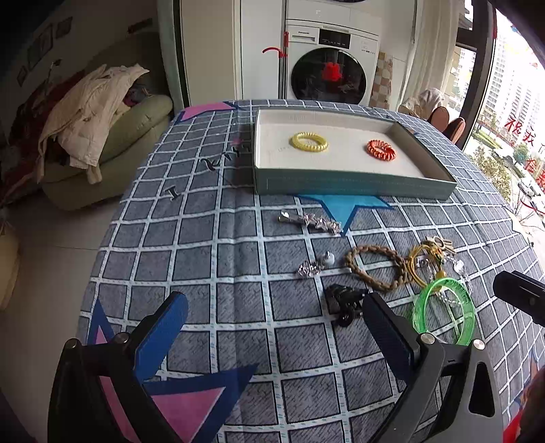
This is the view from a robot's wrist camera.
Query: In this picture, how far from the camera is the spot at (435, 199) in inches? Roughly is fine.
Result: Approximately 9 inches.
Query: Can you tell how far the spot at (297, 379) is from the camera in inches? Roughly is fine.
Result: Maybe 5 inches.
Query: Guess how far the spot at (139, 246) is from the lens. (Unit: inches) Roughly is fine.
Result: The camera is 7 inches from the spot at (139, 246).
Query: Which would the camera see as farther away: the spot at (272, 176) or the spot at (177, 67)?
Result: That would be the spot at (177, 67).
Query: what is distance between the spot at (343, 200) and the spot at (435, 199)
(Unit: inches) Roughly is fine.
Result: They're about 6 inches apart.
